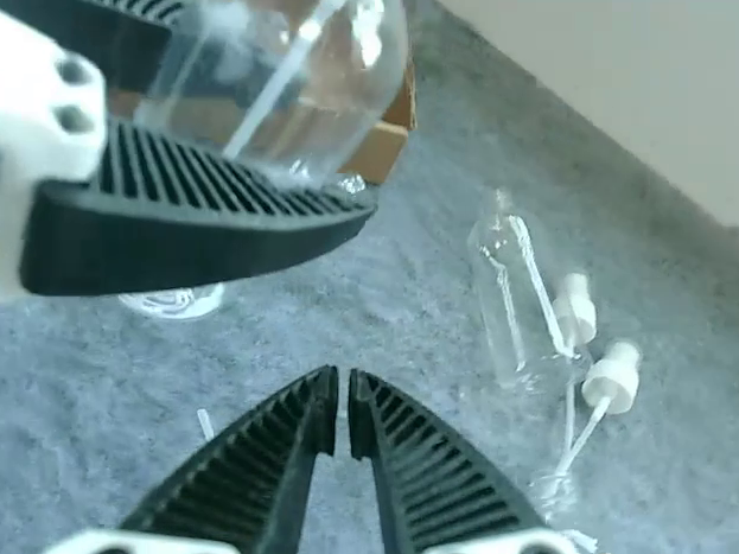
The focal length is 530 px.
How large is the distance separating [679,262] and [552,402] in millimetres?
168

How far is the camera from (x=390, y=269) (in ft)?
0.885

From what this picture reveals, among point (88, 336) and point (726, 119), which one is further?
point (726, 119)

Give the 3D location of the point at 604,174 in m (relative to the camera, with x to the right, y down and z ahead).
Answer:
(0.169, -0.073, 0.384)

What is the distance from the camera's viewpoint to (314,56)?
10.2cm

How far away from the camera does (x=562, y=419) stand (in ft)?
0.820

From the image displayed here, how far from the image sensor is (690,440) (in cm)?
26.8

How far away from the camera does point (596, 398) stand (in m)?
0.255

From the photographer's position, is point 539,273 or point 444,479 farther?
point 539,273

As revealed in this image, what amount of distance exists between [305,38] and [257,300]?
15.0 centimetres

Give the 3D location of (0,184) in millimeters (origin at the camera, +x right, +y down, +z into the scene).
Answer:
(-48, -12, 71)

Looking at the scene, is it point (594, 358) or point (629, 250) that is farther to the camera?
point (629, 250)

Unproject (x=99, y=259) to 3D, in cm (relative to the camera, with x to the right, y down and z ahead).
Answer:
(-4.0, -0.3, 8.0)

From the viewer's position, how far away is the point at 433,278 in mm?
276

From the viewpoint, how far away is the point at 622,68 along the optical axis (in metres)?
0.392

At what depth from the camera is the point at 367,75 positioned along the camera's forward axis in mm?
110

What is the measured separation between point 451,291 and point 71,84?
21.6cm

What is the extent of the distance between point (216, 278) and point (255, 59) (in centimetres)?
4.2

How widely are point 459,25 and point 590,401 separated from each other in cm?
32.8

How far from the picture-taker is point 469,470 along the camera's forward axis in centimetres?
9.1

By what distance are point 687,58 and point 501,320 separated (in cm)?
24.5

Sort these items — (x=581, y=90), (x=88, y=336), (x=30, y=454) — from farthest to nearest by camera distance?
1. (x=581, y=90)
2. (x=88, y=336)
3. (x=30, y=454)

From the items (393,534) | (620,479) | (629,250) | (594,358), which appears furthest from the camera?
(629,250)
